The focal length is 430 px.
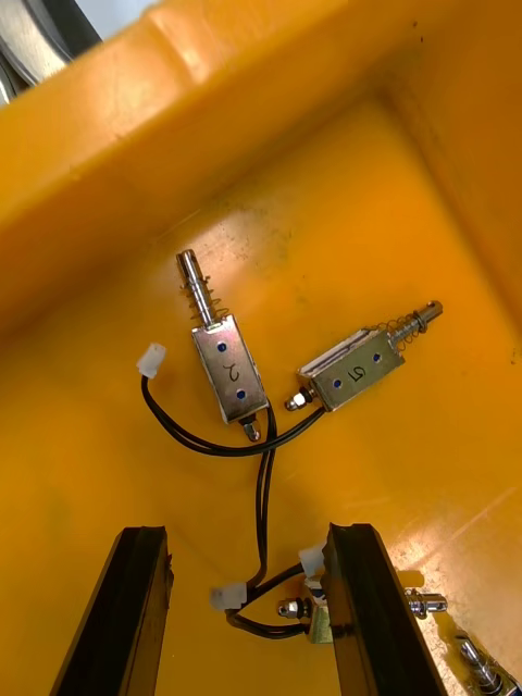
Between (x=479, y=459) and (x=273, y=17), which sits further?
(x=479, y=459)

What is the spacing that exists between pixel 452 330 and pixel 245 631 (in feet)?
0.425

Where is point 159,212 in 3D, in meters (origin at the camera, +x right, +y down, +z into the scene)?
(-0.025, -0.034, 0.117)

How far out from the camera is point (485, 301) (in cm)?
15.5

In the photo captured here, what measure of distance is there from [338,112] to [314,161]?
1.7 cm

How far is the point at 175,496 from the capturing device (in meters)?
0.141

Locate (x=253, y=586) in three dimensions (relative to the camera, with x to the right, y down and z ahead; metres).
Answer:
(0.001, 0.086, 0.146)

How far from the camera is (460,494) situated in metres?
0.158

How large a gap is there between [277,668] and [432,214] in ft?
0.558

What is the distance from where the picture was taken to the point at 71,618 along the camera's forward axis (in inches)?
5.46

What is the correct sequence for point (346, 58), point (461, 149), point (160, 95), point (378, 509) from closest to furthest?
1. point (160, 95)
2. point (346, 58)
3. point (461, 149)
4. point (378, 509)

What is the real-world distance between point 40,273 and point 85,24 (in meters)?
0.077

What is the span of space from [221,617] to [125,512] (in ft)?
0.166

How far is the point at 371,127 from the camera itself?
144 mm

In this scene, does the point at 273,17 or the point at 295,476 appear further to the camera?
the point at 295,476

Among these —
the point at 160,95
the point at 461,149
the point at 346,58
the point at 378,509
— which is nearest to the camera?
the point at 160,95

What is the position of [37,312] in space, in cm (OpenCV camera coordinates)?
(-6.4, -0.7, 12.8)

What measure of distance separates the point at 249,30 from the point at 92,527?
14.1cm

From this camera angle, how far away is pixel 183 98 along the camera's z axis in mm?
72

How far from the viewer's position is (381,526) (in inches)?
6.05

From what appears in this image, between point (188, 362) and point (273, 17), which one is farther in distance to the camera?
point (188, 362)

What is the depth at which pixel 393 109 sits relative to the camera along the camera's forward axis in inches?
5.65

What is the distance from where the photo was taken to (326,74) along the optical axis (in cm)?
10.1
